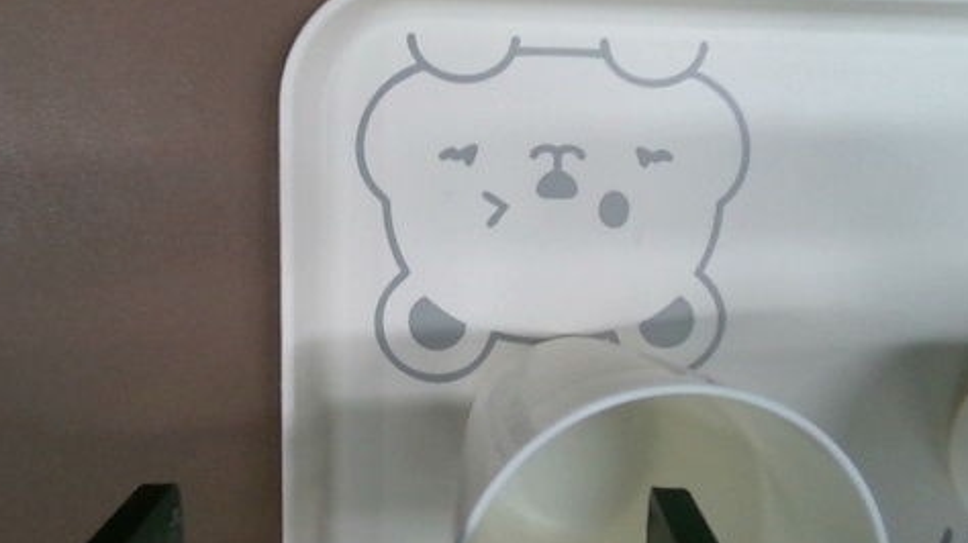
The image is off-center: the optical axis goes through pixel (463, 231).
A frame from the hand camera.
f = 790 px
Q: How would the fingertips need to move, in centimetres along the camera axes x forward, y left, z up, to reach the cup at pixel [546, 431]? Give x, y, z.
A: (-3.0, -2.4, 2.8)
